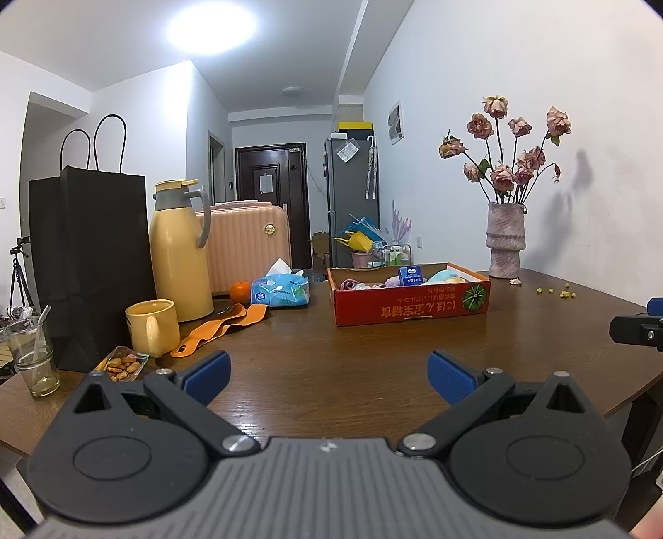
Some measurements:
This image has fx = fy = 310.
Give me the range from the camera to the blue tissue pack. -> The camera is 0.703 metres from the blue tissue pack.
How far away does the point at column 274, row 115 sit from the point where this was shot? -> Around 4.470 metres.
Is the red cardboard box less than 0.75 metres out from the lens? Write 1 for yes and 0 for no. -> 1
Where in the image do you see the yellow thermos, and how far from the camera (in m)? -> column 178, row 253, 0.604 metres
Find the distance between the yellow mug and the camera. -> Maybe 0.422 metres.
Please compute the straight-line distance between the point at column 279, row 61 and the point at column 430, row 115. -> Around 2.135 metres, point to point.
